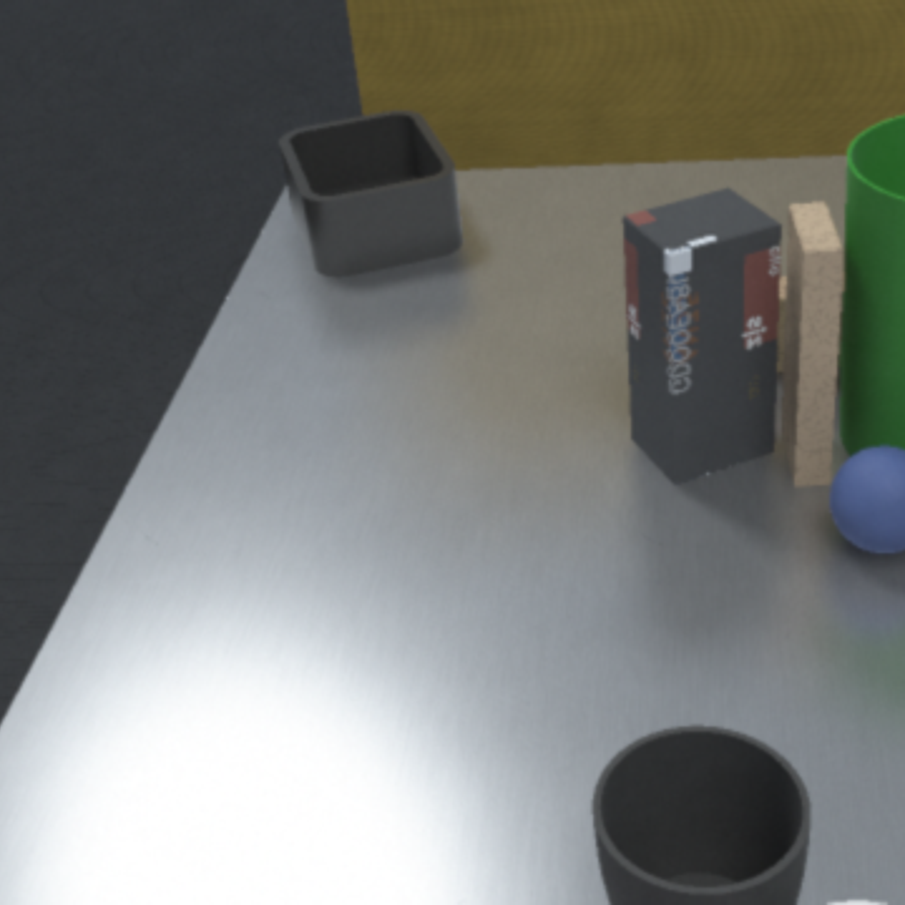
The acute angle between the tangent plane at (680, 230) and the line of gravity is 90 degrees.
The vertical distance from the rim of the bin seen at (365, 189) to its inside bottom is 0.036 metres.
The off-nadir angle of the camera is 55 degrees.
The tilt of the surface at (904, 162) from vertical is 1 degree.
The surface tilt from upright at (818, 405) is 0 degrees.
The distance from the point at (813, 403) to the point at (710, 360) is 0.040 metres.
